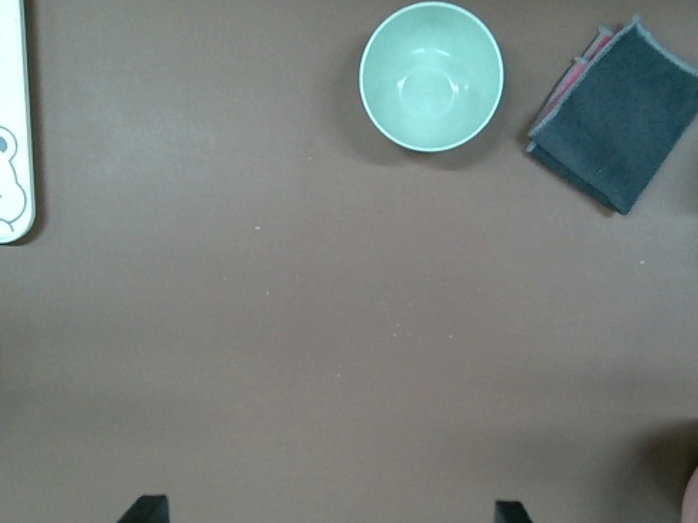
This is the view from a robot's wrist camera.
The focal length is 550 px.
How far off is the bowl @ (430, 67) from whoever took this picture? A rough figure will do. Reply in plain English.

In this image, the depth of the bowl @ (430, 67) is roughly 49 cm.

The bowl @ (430, 67): how wide? A rough figure will do. Reply in plain English.

The bowl @ (430, 67) is roughly 12 cm across.

